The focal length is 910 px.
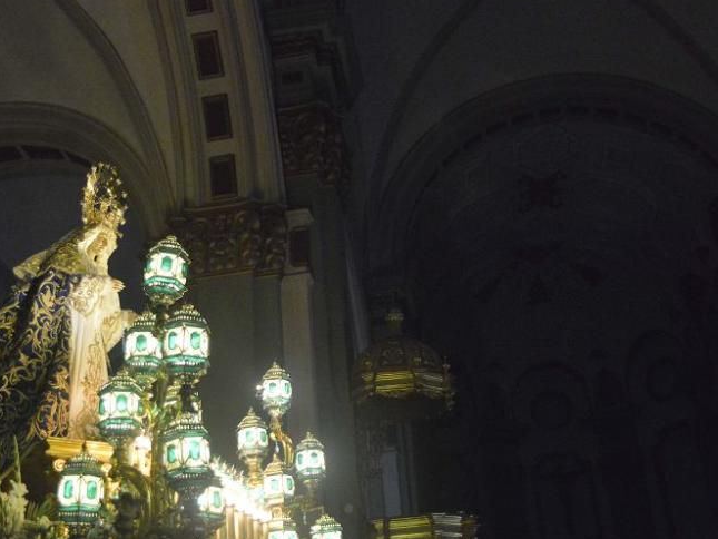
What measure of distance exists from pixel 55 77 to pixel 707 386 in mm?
14015

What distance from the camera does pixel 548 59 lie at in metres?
12.9

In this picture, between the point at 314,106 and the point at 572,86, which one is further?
the point at 572,86

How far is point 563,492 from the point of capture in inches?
788

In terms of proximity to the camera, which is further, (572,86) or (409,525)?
(572,86)

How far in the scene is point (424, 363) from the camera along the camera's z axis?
347 inches

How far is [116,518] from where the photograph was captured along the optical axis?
377 centimetres

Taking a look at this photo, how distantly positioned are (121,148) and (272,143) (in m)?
1.52

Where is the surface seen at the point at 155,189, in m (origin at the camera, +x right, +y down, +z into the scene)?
(-1.80, -0.70, 8.15)

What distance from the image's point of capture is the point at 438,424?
1774 centimetres

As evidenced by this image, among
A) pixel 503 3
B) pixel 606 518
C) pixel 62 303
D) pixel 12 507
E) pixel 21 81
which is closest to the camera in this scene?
pixel 12 507

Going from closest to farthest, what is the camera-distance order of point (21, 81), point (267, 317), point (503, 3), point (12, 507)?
point (12, 507) < point (267, 317) < point (21, 81) < point (503, 3)

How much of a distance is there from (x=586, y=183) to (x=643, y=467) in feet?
22.4

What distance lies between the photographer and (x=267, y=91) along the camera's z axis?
26.3ft

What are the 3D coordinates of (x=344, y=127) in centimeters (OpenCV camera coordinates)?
(-17, -170, 1101)

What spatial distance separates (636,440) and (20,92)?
15.4m

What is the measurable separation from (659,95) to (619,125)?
2.89 ft

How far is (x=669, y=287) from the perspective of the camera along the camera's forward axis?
1874 cm

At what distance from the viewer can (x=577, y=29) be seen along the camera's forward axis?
12.6 metres

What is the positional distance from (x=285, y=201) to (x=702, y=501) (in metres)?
14.5

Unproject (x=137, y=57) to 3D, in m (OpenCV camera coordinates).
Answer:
(-1.96, -1.88, 8.19)

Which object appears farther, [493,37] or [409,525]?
[493,37]

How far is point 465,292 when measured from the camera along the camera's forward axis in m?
19.8
